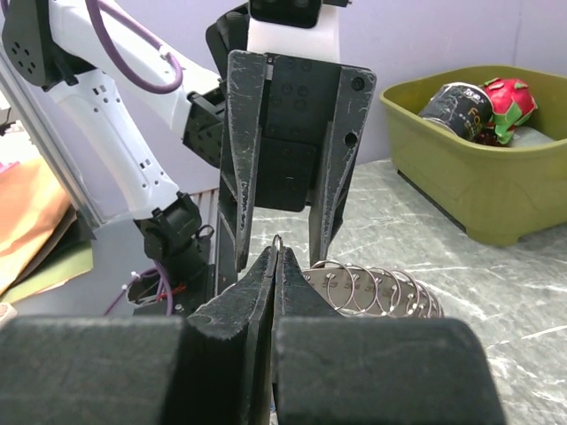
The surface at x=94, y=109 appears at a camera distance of 427 mm.
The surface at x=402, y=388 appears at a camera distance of 30 mm.
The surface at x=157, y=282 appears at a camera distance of 587 mm.
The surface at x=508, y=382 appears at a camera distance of 357 mm.
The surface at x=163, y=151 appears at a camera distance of 779 mm.
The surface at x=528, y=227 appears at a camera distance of 494 mm.
